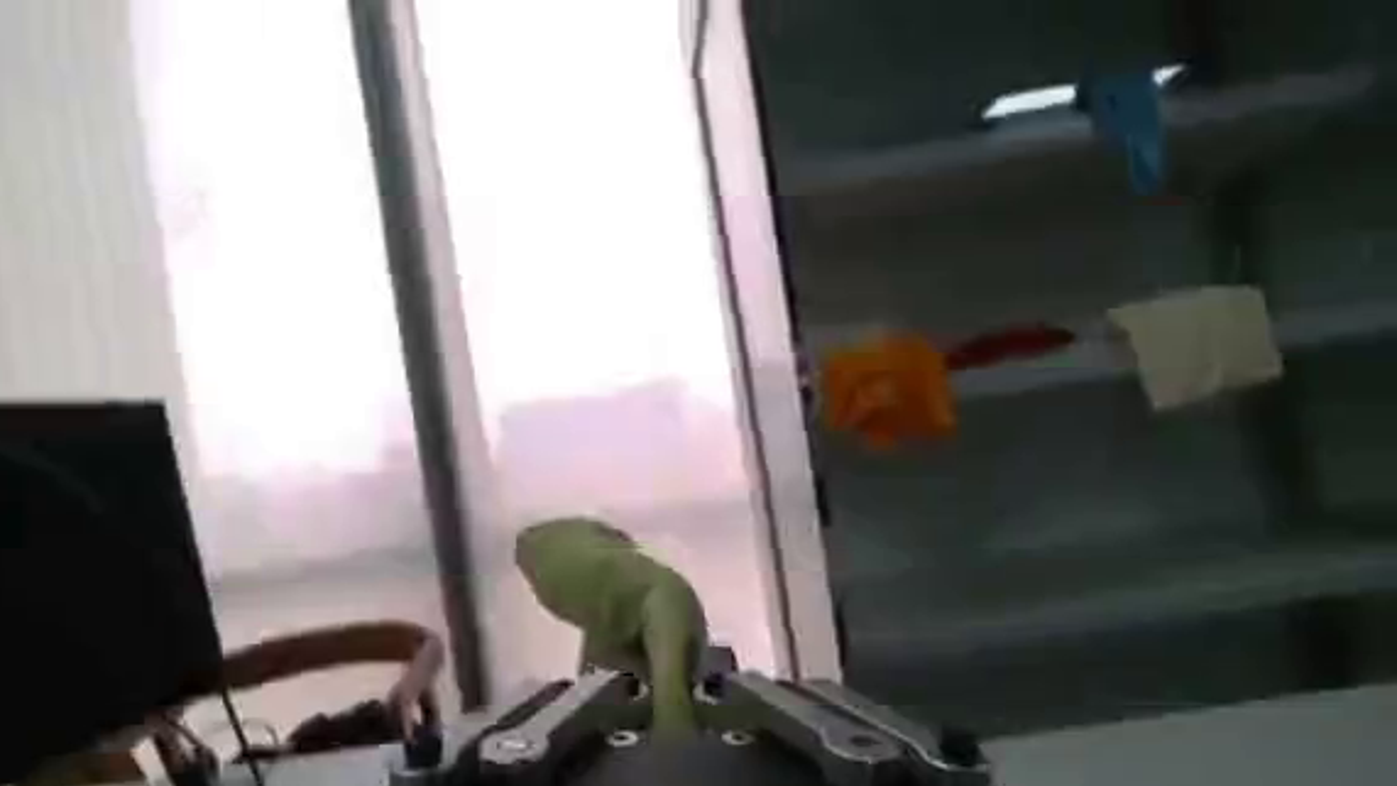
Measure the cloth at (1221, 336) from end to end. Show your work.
Actual size ≈ 19.3 cm
Opposite edges: (1139, 359), (1271, 323)
Apparent size = √((1271 - 1139)² + (359 - 323)²) = 137 px
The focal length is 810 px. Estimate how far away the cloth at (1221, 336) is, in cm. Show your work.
Distance = focal length × actual size / apparent size = 810 × 19.3 / 137 = 114.1 cm
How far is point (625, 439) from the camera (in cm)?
176.5
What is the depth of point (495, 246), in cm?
178.6
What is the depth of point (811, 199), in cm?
126.8
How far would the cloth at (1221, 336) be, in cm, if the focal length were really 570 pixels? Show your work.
Distance = focal length × actual size / apparent size = 570 × 19.3 / 137 = 80.3 cm
